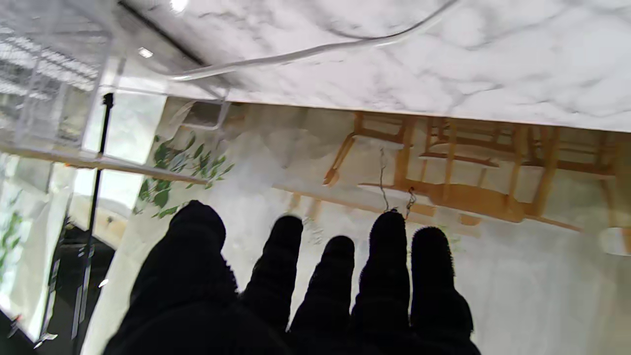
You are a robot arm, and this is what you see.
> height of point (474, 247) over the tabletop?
About 17.4 cm.
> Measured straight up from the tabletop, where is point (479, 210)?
About 9.8 cm.
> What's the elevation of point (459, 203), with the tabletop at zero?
About 9.2 cm.
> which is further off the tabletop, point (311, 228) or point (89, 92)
Point (311, 228).
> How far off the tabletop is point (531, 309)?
About 25.6 cm.
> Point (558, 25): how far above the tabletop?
About 0.0 cm.
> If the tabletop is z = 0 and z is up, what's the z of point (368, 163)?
About 4.4 cm.
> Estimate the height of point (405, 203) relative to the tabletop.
About 11.8 cm.
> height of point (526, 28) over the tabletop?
About 0.0 cm.
